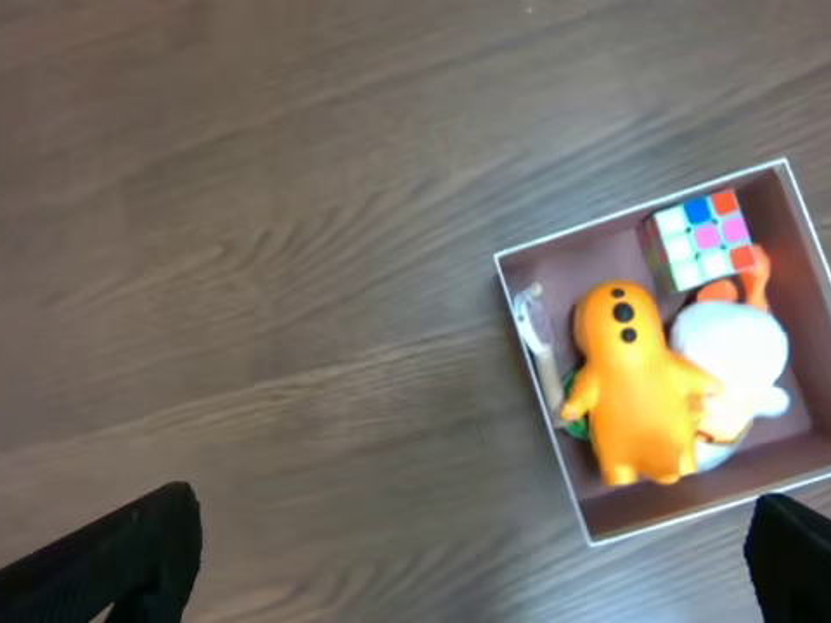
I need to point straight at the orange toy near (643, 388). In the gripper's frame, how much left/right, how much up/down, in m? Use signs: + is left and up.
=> -0.106, -0.131
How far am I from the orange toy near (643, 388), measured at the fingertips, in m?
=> 0.288
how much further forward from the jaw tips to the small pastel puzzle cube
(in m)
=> 0.292
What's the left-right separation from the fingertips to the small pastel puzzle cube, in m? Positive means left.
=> -0.147
